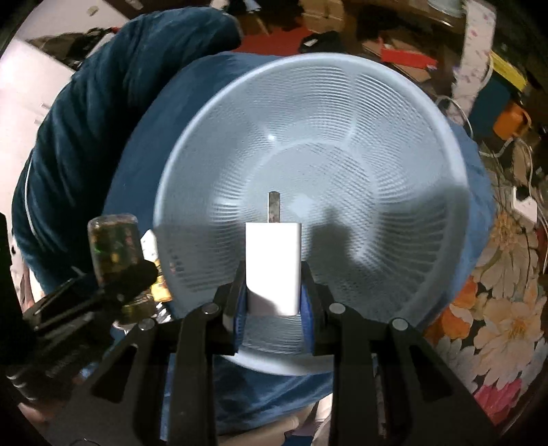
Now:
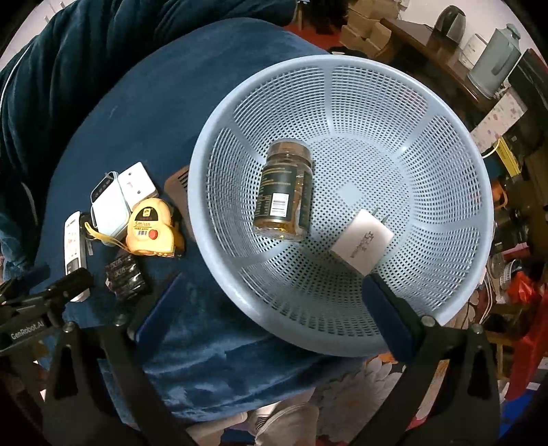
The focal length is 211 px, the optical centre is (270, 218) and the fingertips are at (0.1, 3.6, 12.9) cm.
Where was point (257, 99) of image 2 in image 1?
[192, 156]
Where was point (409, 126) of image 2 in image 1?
[344, 103]
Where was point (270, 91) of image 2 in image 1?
[200, 142]
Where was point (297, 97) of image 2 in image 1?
[227, 133]
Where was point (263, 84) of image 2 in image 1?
[190, 141]
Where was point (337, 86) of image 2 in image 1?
[258, 104]
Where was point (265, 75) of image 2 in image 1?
[189, 134]
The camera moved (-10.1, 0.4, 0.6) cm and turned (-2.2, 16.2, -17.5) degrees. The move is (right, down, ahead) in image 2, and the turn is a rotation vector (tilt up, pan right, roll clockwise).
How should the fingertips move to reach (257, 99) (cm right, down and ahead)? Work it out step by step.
Match in image 1: (192, 156)
Lens distortion: large, but it mostly cancels out here
With the camera's turn undone = (192, 156) rotated by (2.2, -16.2, 17.5) degrees = (143, 103)
Parallax in x = 143 − 257 = -114 px
Pixels from centre = 143 − 270 = -127 px
Depth = (focal length × move right − pixels from centre × move ahead) / parallax = (211 × (-10.1) − (-127) × 0.6) / (-114) = (-2131.1 − (-76.2)) / (-114) = -2054.9 / (-114) = 18.0 cm
Right of the camera ≈ -1.3 cm
Down from the camera ≈ -11.5 cm
From the fingertips = (right, down, depth) − fingertips = (-1.3, -11.5, 18.0) − (0.1, 3.6, 12.9) = (-1.4, -15.1, 5.1) cm
Between the fingers? no
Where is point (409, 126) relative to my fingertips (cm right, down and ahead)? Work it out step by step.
Match in image 1: (344, 103)
Lens distortion: too large to triangulate
Estimated depth ≈ 18.1 cm
Right of the camera ≈ 15.6 cm
Down from the camera ≈ -10.3 cm
From the fingertips = (right, down, depth) − fingertips = (15.6, -10.3, 18.1) − (0.1, 3.6, 12.9) = (15.5, -13.9, 5.2) cm
Between the fingers? no
